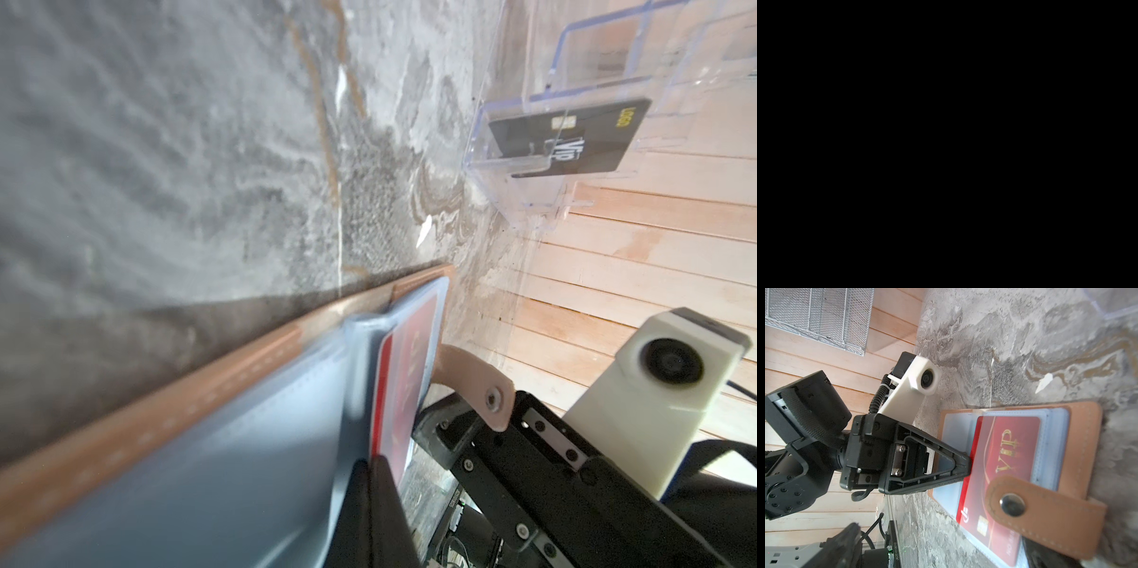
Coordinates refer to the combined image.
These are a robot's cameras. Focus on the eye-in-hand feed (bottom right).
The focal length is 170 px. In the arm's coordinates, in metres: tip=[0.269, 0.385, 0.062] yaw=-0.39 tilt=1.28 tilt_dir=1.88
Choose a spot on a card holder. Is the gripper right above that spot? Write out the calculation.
Card holder: pixel (1081, 443)
Where the gripper would land: (998, 528)
Error right in the picture ≈ 0.055 m
Error up in the picture ≈ 0.039 m
Picture right, in the arm's axes = (cos(yaw), sin(yaw)) = (cos(-0.39), sin(-0.39)) = (0.925, -0.380)
Picture up, in the arm's axes = (-sin(yaw), cos(yaw)) = (0.380, 0.925)
Move = error right × picture right + error up × picture up = 0.055 × (0.925, -0.380) + 0.039 × (0.380, 0.925) = (0.066, 0.015) m
Target = tip + move = (0.269, 0.385) + (0.066, 0.015) = (0.335, 0.400) m
Distance to move = √(0.066² + 0.015²) = 0.068 m
Lined up (within 0.02 m)? 0.068 ≥ 0.02, so no
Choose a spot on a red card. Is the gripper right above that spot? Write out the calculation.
Red card: pixel (1006, 454)
Where the gripper would land: (998, 528)
Error right in the picture ≈ 0.016 m
Error up in the picture ≈ 0.043 m
Picture right, in the arm's axes = (cos(yaw), sin(yaw)) = (cos(-0.39), sin(-0.39)) = (0.925, -0.380)
Picture up, in the arm's axes = (-sin(yaw), cos(yaw)) = (0.380, 0.925)
Move = error right × picture right + error up × picture up = 0.016 × (0.925, -0.380) + 0.043 × (0.380, 0.925) = (0.031, 0.034) m
Target = tip + move = (0.269, 0.385) + (0.031, 0.034) = (0.300, 0.419) m
Distance to move = √(0.031² + 0.034²) = 0.046 m
Lined up (within 0.02 m)? 0.046 ≥ 0.02, so no
